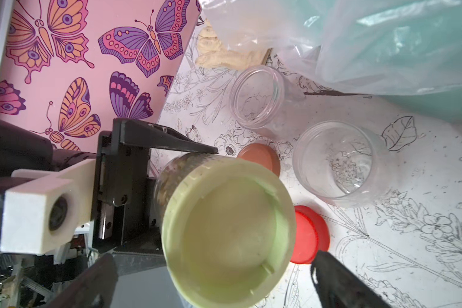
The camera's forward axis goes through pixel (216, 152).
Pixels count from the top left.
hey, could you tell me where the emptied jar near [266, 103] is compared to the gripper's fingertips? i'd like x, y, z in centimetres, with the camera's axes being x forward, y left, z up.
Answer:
(16.3, -6.6, 10.5)
